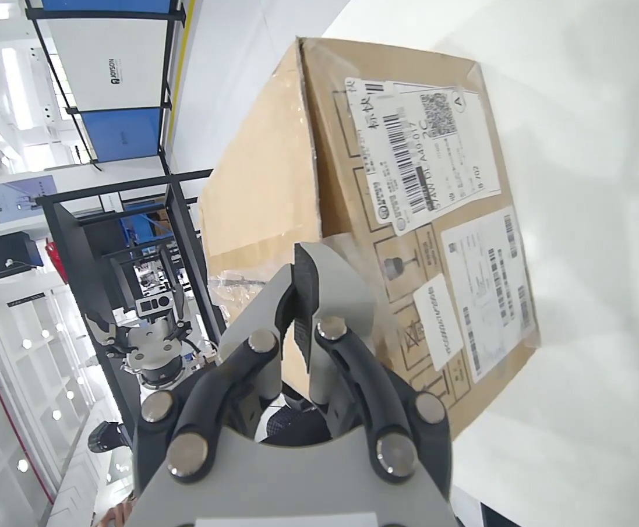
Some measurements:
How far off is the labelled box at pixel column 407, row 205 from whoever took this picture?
About 16.2 cm.
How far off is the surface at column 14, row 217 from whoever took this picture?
About 270.5 cm.
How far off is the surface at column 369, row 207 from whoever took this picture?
About 14.8 cm.
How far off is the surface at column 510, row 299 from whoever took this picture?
About 22.0 cm.
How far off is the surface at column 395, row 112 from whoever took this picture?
About 15.9 cm.
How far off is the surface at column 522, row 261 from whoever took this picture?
About 23.0 cm.
